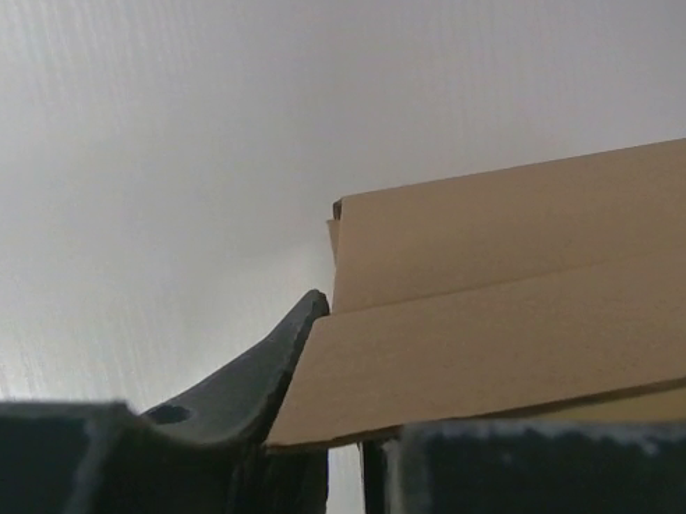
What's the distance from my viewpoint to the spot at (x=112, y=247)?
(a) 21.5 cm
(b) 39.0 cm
(a)
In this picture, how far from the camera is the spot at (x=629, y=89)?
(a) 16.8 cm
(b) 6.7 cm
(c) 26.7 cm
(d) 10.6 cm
(c)
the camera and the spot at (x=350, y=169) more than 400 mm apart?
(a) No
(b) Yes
(a)
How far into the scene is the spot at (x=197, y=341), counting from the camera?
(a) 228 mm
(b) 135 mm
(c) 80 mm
(a)
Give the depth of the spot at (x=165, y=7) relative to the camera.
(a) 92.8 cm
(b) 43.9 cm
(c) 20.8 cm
(c)
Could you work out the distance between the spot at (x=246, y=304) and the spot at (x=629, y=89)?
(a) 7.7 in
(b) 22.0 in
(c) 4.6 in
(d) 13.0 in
(a)
